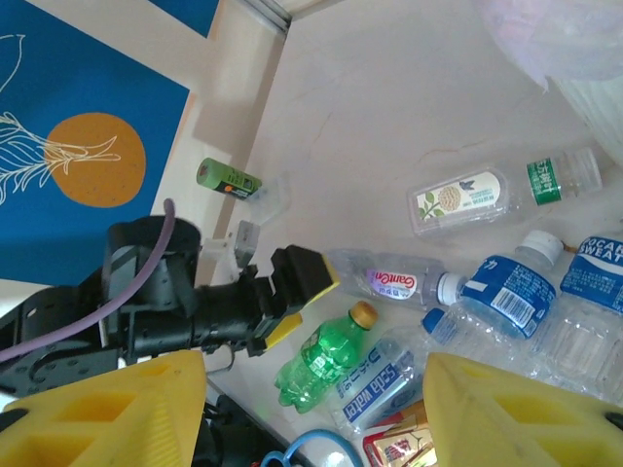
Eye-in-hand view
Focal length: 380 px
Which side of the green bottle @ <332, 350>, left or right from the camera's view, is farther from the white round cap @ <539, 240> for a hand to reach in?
left

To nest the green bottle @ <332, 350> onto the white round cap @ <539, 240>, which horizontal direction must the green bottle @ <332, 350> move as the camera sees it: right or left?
right

